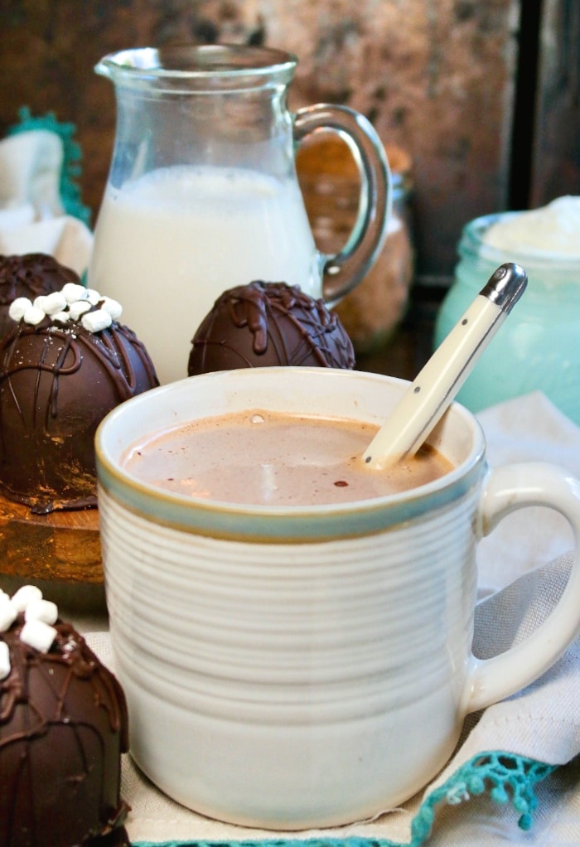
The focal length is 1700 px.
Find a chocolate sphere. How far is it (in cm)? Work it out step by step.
Pixel: (268, 332)
Opposite edges: (195, 334), (345, 331)
Span in the image = sqrt((345 - 195)^2 + (334 - 331)^2) = 150 px
True span: about 5.1 cm
Depth = focal length * true span / span in the image = 1700 * 5.1 / 150 = 57.8 cm
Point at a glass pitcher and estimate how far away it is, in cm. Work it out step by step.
Pixel: (218, 190)
Opposite edges: (159, 378), (263, 47)
Span in the image = sqrt((263 - 159)^2 + (378 - 47)^2) = 347 px
True span: about 13.4 cm
Depth = focal length * true span / span in the image = 1700 * 13.4 / 347 = 65.6 cm
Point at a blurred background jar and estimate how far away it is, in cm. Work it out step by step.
Pixel: (337, 226)
Opposite edges: (332, 137), (389, 336)
Span in the image = sqrt((389 - 332)^2 + (336 - 137)^2) = 207 px
True span: about 9.9 cm
Depth = focal length * true span / span in the image = 1700 * 9.9 / 207 = 81.3 cm
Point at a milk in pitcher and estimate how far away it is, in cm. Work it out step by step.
Pixel: (196, 250)
Opposite edges: (89, 285), (303, 205)
Span in the image = sqrt((303 - 89)^2 + (285 - 205)^2) = 228 px
True span: about 8.7 cm
Depth = focal length * true span / span in the image = 1700 * 8.7 / 228 = 64.9 cm
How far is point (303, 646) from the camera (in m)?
0.453
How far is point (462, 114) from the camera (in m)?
0.851
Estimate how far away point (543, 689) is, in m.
0.507
